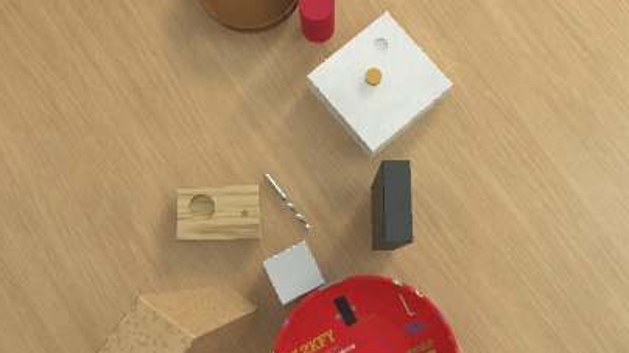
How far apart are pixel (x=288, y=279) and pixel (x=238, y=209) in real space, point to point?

roughly 7cm

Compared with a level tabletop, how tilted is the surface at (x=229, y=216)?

roughly 0°

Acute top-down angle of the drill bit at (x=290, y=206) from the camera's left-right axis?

roughly 51°

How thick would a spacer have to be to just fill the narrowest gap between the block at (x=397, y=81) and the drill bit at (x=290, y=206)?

roughly 7cm

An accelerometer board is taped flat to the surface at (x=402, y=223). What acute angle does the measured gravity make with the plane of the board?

roughly 89°

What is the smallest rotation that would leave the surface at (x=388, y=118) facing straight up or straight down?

roughly 0°

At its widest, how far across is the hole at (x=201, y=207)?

roughly 2cm

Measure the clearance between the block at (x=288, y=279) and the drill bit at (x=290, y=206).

roughly 1cm

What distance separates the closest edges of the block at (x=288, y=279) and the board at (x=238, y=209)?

roughly 2cm

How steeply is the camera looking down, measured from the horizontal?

roughly 81°

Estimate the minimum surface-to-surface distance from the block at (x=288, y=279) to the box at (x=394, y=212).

roughly 4cm

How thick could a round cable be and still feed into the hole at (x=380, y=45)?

roughly 1cm

